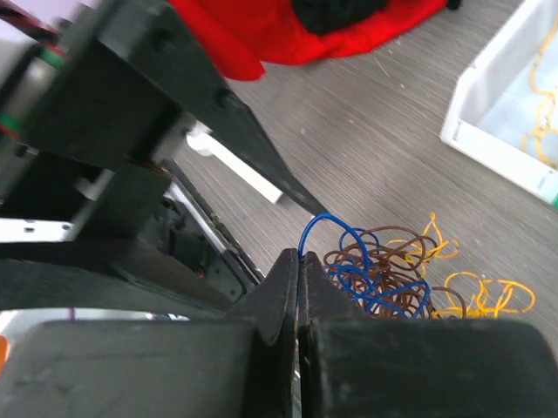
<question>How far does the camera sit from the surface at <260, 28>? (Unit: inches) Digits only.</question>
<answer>18.2</answer>
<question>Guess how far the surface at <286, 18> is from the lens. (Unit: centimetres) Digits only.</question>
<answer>50.2</answer>
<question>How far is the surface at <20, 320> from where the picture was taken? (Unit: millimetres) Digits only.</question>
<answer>727</answer>
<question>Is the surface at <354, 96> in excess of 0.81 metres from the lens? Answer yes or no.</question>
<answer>No.</answer>
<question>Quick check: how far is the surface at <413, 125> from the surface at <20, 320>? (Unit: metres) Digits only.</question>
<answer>0.766</answer>
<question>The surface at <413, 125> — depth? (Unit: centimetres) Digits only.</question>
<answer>42.5</answer>
